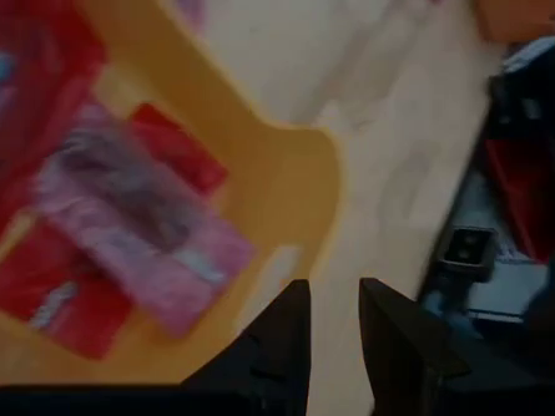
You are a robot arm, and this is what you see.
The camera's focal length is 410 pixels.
If the arm carries something sideways from the pink packet @ x=130, y=212 to the red candy packet @ x=46, y=285, which direction does it move across the picture, left or right? -> Left.
If the pink packet @ x=130, y=212 were pushed sideways until it fit snugly against the red candy packet @ x=46, y=285, which way would it travel in the photo, right or left? -> Left.
If you slide a card upward over the picture from the bottom, which of the red candy packet @ x=46, y=285 or the pink packet @ x=130, y=212 disappears sooner? -> The red candy packet.
